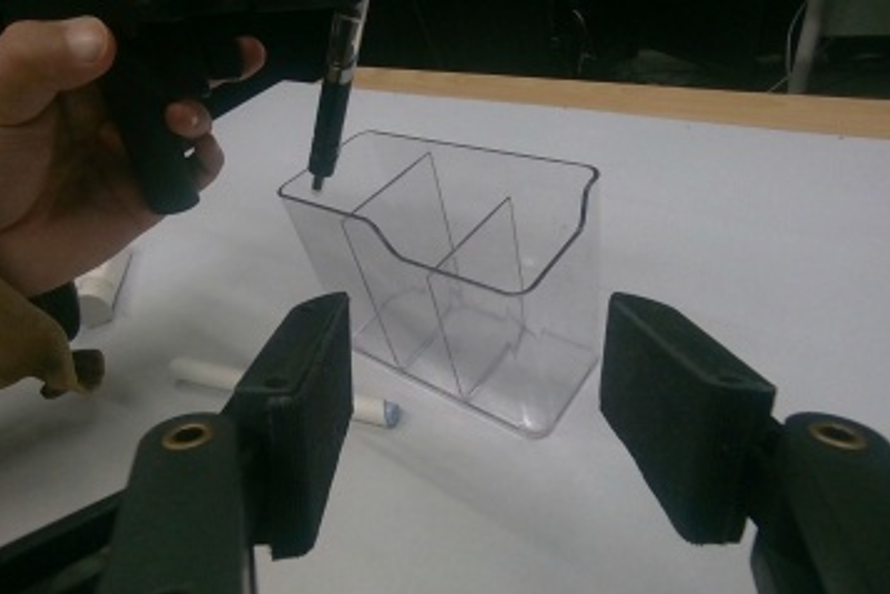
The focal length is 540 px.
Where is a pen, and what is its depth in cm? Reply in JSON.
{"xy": [335, 103], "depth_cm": 20.9}
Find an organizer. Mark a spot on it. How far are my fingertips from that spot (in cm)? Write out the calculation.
Where the fingertips would meet: pixel (463, 330), depth ≈ 11.2 cm
Organizer: pixel (454, 285), depth ≈ 19.7 cm
Forward = object depth - fingertip depth = 19.7 - 11.2 = 8.5 cm
Right of the fingertips ≈ 0.3 cm
Down from the fingertips ≈ -1.1 cm
Total distance = sqrt(forward^2 + right^2 + down^2) = sqrt(8.5^2 + 0.3^2 + (-1.1)^2) = 8.6 cm
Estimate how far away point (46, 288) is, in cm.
24.8
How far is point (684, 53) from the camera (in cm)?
184.8
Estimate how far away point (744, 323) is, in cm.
26.0
